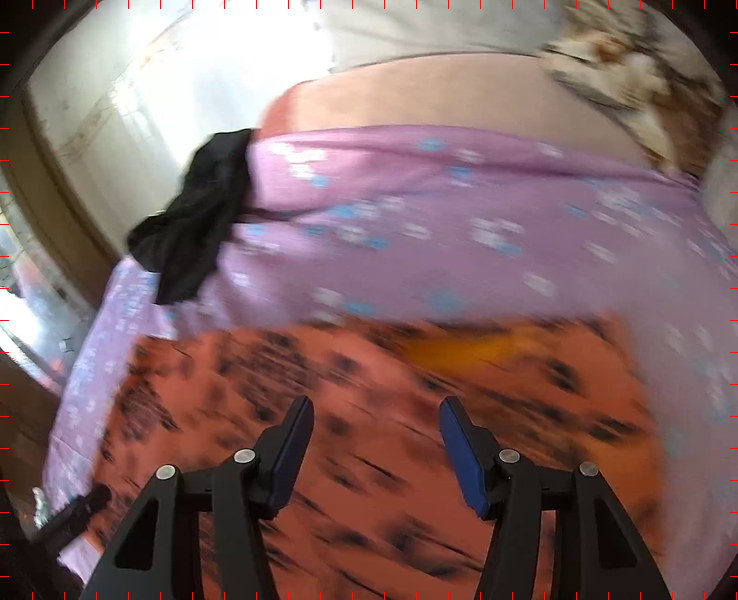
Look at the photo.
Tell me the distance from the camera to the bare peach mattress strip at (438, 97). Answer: I'd say 29.4 centimetres.
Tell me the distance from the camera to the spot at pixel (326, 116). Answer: That's 32.5 centimetres.
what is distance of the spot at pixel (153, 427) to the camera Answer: Somewhere near 18.2 centimetres.
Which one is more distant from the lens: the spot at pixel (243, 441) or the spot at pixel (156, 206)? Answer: The spot at pixel (156, 206) is the farther one.
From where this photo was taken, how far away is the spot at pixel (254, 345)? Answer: That's 21.5 centimetres.
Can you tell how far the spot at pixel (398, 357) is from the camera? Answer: The depth is 18.0 centimetres.
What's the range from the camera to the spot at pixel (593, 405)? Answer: About 12.8 centimetres.
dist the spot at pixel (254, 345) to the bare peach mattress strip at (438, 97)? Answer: My estimate is 39.0 centimetres.
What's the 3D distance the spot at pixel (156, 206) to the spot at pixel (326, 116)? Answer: roughly 81.2 centimetres
